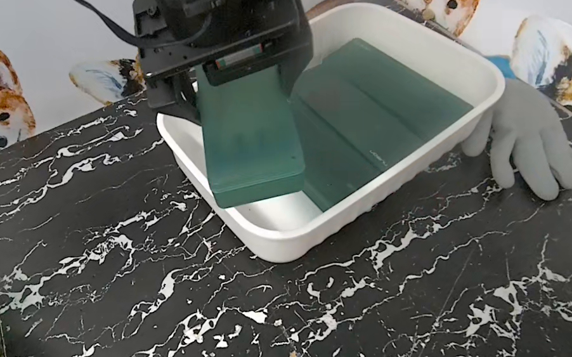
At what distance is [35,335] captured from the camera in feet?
1.282

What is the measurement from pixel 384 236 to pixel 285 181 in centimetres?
20.2

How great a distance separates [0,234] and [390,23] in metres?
0.560

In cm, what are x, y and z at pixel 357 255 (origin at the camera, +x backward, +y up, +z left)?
(-46.0, -7.8, -7.2)

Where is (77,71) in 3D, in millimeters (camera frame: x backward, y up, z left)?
(-623, 150, 317)

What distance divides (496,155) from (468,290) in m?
0.163

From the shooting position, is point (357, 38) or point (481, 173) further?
point (357, 38)

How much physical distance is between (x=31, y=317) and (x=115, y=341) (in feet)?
0.332

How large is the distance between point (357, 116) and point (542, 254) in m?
0.237

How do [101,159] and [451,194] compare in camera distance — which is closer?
[451,194]

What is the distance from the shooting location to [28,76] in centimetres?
58.6

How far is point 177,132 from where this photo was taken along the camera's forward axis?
51.2 centimetres

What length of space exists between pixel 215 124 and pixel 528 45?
1.698 ft

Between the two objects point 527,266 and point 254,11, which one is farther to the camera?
point 527,266

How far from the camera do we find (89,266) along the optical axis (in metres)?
0.445

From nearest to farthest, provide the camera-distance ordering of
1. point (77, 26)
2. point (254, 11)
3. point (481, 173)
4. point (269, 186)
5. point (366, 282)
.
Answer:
point (254, 11) < point (269, 186) < point (366, 282) < point (481, 173) < point (77, 26)

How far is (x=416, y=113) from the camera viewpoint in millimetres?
551

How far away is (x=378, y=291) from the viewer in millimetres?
432

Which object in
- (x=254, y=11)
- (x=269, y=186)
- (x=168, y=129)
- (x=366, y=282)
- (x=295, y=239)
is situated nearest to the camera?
(x=254, y=11)

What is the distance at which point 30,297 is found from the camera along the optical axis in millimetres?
419

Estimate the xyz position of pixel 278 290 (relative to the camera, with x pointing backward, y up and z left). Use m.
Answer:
(-0.431, -0.108, 0.010)

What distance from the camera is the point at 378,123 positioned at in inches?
21.30

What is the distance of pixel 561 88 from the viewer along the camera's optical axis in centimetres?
63.7
